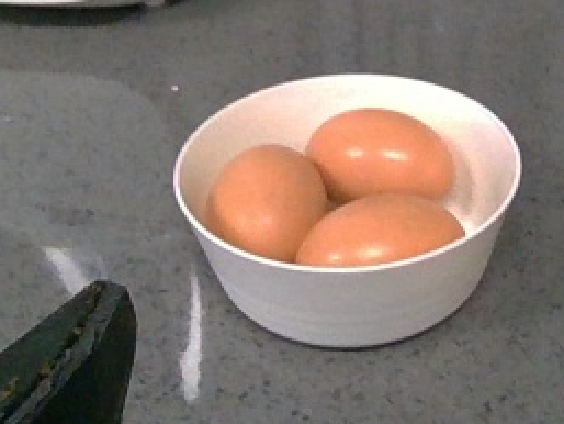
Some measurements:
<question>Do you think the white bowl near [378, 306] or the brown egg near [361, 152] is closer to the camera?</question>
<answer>Closer: the white bowl</answer>
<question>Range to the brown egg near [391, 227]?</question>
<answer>The brown egg near [391, 227] sits about 27.9 cm away.</answer>
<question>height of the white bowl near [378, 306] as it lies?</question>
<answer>Its top is 4.6 cm up.</answer>
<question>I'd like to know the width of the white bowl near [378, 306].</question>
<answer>Maybe 11.1 cm.</answer>
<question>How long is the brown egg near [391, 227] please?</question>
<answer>Somewhere around 5.0 cm.</answer>
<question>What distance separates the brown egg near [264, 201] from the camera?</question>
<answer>Somewhere near 29.7 cm.</answer>
